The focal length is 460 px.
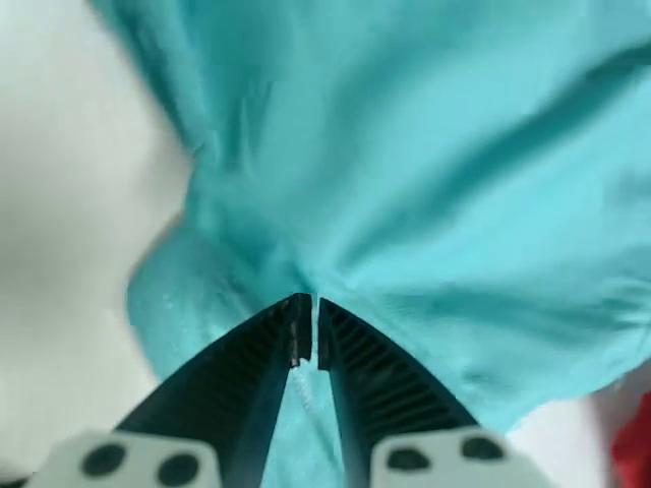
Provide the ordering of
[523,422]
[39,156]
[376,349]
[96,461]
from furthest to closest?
[523,422]
[39,156]
[376,349]
[96,461]

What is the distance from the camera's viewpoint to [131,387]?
0.508ft

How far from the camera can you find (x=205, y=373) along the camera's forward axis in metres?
0.098

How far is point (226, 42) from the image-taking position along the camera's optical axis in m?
0.138

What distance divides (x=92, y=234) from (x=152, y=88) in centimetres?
4.8

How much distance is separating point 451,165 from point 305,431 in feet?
0.349

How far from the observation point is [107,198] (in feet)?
0.466

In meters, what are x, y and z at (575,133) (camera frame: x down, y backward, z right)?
(-0.036, -0.149, 0.078)

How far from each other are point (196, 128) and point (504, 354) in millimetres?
128

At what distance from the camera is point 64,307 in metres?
0.146

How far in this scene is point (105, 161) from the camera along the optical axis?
14.0 cm

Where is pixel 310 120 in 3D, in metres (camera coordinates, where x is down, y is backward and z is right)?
(-0.039, -0.145, -0.008)

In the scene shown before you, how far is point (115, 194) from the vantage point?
0.467 ft

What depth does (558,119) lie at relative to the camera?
150 millimetres

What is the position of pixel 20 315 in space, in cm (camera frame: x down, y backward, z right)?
(2.2, -14.4, -9.8)

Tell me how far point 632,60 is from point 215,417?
16.4 cm

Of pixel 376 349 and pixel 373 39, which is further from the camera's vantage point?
pixel 373 39

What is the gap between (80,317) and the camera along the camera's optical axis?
0.483 feet

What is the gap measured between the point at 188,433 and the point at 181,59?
0.348ft

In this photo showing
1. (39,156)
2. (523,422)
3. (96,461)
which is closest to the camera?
(96,461)

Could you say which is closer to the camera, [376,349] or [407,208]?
[376,349]

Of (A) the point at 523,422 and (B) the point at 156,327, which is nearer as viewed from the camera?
(B) the point at 156,327
